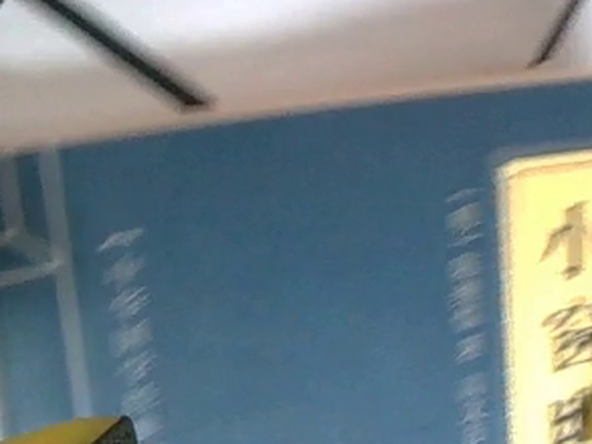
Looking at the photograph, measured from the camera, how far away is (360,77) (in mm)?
150

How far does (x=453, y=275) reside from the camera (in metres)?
0.147

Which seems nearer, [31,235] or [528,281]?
[31,235]

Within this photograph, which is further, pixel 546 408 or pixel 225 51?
pixel 546 408

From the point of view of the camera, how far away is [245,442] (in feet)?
0.462

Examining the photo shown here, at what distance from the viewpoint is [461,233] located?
0.476ft

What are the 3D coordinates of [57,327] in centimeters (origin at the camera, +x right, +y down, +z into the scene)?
(-3.5, 1.5, 12.5)

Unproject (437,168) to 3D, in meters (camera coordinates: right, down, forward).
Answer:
(0.025, -0.010, 0.141)

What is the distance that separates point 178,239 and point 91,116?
0.075ft

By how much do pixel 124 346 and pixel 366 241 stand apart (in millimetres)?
43

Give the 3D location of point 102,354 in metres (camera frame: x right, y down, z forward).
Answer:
(-0.029, 0.020, 0.128)

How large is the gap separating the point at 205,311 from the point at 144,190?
0.022 metres

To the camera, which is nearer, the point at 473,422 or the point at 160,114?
the point at 160,114

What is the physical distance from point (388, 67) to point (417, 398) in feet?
0.207

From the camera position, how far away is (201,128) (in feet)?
0.411

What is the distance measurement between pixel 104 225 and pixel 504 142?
0.071 metres

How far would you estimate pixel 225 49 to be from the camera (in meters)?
0.134

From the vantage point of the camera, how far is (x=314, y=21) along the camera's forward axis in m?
0.142

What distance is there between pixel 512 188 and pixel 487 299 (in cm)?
2.2

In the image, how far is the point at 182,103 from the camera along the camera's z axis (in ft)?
0.438

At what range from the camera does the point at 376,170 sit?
0.138m
